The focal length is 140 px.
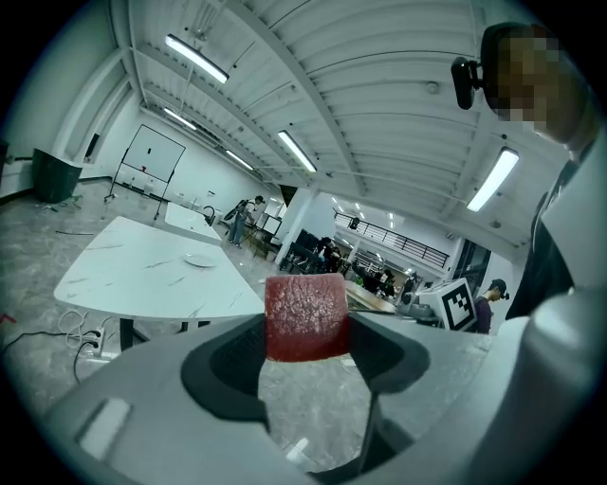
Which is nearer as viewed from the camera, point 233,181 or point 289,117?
point 289,117

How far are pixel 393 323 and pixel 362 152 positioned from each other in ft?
9.453

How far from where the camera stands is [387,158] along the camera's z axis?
204.4cm

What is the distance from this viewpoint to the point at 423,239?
17.991 ft

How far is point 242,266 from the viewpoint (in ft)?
9.250

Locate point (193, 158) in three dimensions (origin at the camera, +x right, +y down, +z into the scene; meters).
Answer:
(-3.718, -2.763, 3.621)

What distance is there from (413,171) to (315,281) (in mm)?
2895

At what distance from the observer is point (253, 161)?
177.81 inches

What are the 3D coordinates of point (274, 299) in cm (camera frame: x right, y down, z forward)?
(-2.1, 4.0, 9.3)

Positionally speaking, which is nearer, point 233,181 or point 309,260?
point 309,260

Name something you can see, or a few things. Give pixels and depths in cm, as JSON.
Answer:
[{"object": "meat", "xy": [304, 318], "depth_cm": 9.1}]

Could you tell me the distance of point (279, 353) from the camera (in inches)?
3.11

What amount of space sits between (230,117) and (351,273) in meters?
6.452

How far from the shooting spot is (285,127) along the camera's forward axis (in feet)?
8.134

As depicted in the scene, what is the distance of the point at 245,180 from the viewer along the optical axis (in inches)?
199.97

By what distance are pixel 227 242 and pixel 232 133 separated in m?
3.327

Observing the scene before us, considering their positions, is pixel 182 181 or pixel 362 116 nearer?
pixel 362 116

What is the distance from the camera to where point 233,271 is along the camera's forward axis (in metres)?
0.754
